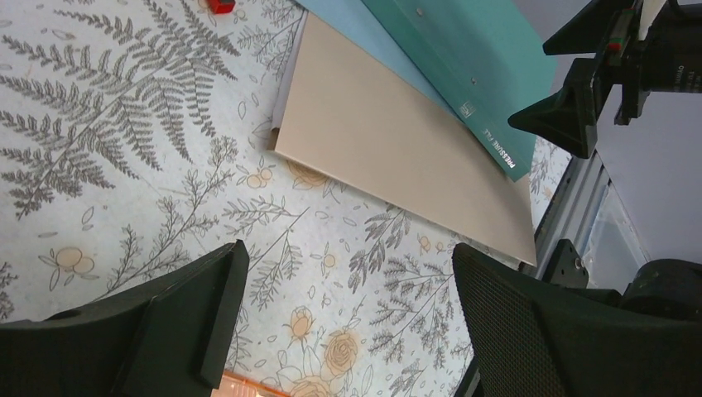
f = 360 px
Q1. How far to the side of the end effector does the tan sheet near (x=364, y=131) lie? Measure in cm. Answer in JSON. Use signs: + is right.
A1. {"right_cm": 1.1}

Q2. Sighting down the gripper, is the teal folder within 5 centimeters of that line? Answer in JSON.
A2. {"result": false}

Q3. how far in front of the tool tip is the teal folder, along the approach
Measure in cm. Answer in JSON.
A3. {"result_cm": 28.9}

